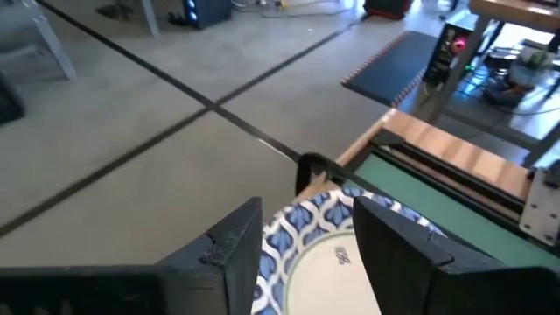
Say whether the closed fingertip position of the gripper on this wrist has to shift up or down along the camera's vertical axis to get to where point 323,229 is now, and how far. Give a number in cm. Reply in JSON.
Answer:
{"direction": "down", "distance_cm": 4.8}

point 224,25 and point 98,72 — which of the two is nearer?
point 98,72

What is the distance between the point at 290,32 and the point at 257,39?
391 mm

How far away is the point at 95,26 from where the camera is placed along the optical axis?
9.367 ft

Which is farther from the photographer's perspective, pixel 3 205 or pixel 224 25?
pixel 224 25

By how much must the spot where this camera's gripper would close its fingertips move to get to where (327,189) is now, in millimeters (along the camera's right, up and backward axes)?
(74, -35, -418)

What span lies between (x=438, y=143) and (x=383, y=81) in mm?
1864

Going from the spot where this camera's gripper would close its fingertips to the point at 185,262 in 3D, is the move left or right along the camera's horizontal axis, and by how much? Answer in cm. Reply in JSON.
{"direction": "left", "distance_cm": 3.1}

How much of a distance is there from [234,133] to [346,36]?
6.240ft

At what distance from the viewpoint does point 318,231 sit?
0.898ft

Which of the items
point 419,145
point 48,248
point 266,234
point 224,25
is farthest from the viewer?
point 224,25

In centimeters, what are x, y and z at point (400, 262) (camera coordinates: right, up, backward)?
(3.0, -2.6, -7.2)

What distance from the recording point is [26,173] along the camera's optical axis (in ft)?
4.572

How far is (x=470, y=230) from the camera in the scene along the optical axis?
0.504 metres

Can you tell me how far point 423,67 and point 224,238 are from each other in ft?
9.575

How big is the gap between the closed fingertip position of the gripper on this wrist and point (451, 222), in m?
0.515

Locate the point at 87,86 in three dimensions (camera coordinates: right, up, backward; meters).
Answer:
(-1.391, 0.529, -2.005)

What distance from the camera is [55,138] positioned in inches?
62.63

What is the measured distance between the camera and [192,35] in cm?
277.9

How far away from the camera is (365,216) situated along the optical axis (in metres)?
0.093

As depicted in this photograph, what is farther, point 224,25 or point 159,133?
point 224,25

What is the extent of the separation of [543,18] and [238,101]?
5.579ft

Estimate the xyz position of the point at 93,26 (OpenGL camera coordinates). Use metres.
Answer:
(-1.927, 1.360, -2.852)

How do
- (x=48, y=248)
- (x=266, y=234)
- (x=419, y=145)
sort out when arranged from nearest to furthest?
(x=266, y=234), (x=419, y=145), (x=48, y=248)

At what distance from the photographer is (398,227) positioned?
0.078 m

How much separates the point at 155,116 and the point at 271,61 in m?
1.124

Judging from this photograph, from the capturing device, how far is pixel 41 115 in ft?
5.700
